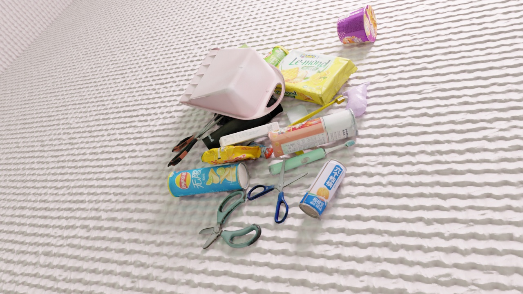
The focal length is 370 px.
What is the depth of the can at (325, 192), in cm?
84.7
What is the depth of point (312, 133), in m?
0.904
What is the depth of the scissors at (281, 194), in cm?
90.5
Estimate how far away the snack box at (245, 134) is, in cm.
100.7
